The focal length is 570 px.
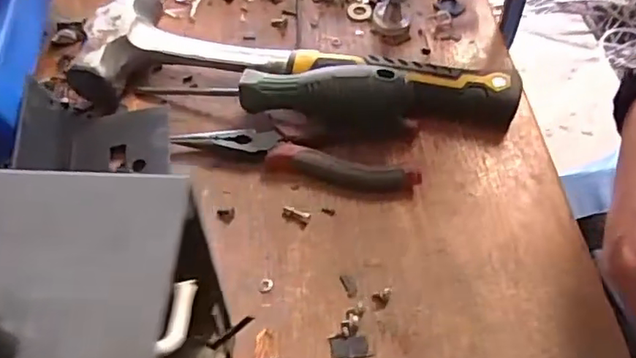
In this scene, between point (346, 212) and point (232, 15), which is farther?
point (232, 15)

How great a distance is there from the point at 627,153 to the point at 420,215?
0.397ft

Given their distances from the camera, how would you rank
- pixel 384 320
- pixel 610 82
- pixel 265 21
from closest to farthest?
1. pixel 384 320
2. pixel 265 21
3. pixel 610 82

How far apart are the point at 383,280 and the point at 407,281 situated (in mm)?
14

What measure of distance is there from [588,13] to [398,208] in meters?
1.19

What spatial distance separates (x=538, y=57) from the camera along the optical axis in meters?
1.25

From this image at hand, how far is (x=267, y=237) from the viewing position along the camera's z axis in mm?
342

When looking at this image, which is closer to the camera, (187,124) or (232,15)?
(187,124)

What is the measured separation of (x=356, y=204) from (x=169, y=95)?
156 millimetres

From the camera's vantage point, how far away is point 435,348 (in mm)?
302

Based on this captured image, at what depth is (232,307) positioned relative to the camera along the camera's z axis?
31.8cm

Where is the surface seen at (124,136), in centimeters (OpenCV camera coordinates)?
(-12.6, -2.8, 37.8)

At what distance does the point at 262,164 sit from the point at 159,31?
0.13 meters

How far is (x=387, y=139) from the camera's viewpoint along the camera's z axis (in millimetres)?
366

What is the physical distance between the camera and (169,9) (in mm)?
453

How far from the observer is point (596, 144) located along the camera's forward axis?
1.14m

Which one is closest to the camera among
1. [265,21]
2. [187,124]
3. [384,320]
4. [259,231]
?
[384,320]

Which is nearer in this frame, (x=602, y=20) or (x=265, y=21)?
(x=265, y=21)

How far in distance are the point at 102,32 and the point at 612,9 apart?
128.6 cm

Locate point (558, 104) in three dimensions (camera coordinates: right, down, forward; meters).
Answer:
(0.511, -0.157, 1.181)

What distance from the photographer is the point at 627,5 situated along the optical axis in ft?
4.30

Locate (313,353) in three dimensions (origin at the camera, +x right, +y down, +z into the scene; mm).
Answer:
(-2, 92, 302)

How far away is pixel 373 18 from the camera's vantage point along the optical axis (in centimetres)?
44.1
